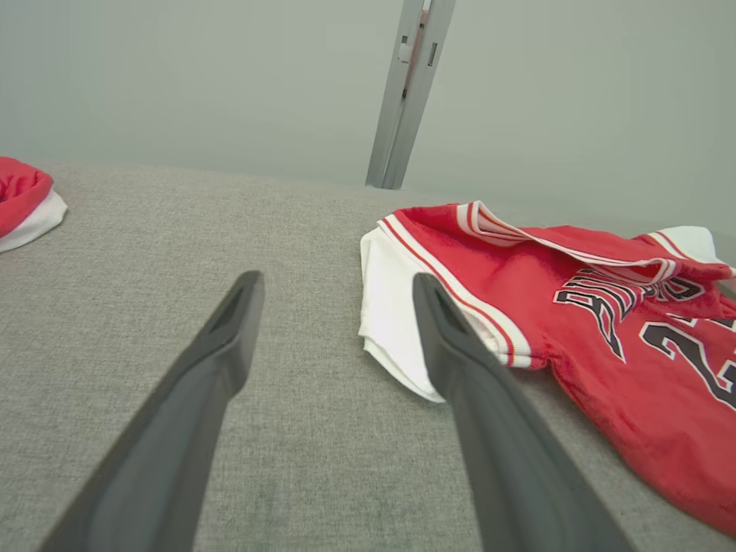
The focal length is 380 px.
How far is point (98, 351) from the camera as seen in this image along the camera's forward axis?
18.2 cm

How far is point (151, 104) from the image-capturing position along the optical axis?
58.2 centimetres

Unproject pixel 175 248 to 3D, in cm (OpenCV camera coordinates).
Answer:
(-14.0, -2.0, 25.7)

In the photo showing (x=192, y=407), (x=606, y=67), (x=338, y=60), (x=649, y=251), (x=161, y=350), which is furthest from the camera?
(x=606, y=67)

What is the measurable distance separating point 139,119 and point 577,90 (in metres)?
0.777

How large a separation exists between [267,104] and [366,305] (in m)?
0.524

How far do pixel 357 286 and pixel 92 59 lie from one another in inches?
24.22

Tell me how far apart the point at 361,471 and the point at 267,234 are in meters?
0.190

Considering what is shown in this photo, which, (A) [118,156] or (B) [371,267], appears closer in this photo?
(B) [371,267]

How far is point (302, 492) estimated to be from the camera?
15.9 cm

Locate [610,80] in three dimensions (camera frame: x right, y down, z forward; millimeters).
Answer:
(430, -349, 684)

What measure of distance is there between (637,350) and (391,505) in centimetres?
21.2

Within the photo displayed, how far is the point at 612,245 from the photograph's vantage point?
1.072 feet

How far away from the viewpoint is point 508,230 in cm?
31.4

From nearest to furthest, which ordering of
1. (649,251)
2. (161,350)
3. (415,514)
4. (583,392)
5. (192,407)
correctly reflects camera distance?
1. (192,407)
2. (415,514)
3. (161,350)
4. (583,392)
5. (649,251)

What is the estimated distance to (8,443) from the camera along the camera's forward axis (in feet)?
0.461

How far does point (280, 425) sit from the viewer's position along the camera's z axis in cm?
17.7

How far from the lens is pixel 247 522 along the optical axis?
5.74 inches

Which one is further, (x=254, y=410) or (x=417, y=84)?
(x=417, y=84)

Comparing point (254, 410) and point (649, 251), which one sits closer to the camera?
point (254, 410)

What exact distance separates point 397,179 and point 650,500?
632 millimetres

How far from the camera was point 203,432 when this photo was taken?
0.217ft

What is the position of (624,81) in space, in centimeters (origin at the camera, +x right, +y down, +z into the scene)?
(45.8, -34.9, 69.0)
